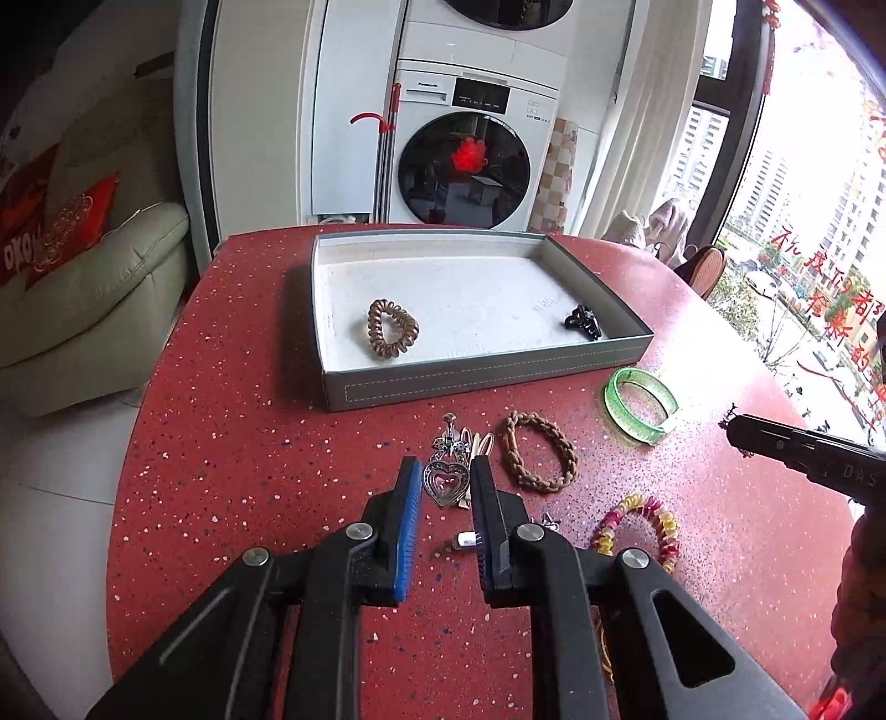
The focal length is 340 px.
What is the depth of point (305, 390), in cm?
22.2
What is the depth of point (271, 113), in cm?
57.3
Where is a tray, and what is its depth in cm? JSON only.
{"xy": [490, 298], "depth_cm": 32.7}
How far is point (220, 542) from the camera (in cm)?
14.0
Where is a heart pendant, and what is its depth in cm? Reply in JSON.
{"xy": [447, 481], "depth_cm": 12.8}
